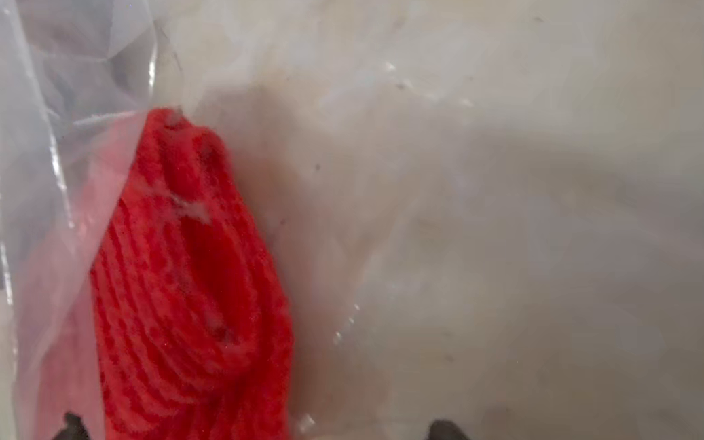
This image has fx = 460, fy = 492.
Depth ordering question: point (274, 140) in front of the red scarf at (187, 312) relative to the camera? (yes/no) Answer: No
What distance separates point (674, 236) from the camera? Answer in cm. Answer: Roughly 10.3 centimetres
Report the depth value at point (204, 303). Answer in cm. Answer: Roughly 12.4 centimetres
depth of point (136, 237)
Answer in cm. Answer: Roughly 12.8 centimetres
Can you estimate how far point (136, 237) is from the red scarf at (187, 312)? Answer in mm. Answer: Roughly 29 millimetres
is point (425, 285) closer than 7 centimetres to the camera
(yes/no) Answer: No
